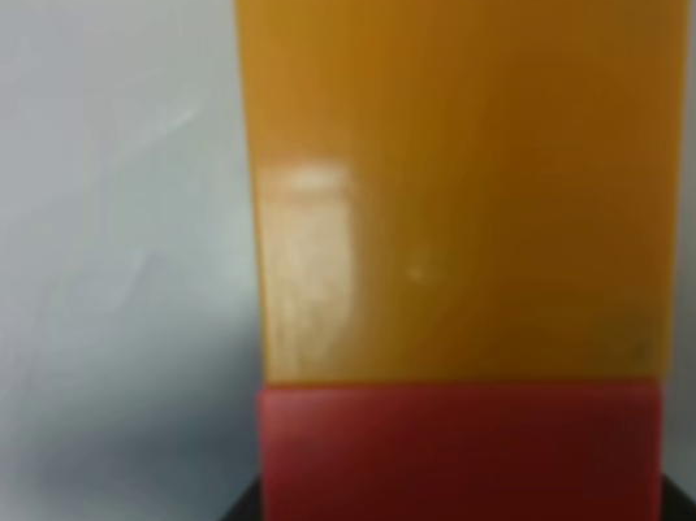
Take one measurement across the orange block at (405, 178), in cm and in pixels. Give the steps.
True size: about 4.1 cm
Endpoints: (255, 178), (675, 178)
Apparent size = 675 - 255 = 420 px
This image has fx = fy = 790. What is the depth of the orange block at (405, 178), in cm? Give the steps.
Depth = focal length * true size / apparent size = 790 * 4.1 / 420 = 7.7 cm
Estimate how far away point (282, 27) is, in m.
0.076
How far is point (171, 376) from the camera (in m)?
0.113
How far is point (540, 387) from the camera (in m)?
0.082
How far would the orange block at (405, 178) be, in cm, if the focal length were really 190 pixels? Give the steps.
Depth = focal length * true size / apparent size = 190 * 4.1 / 420 = 1.9 cm
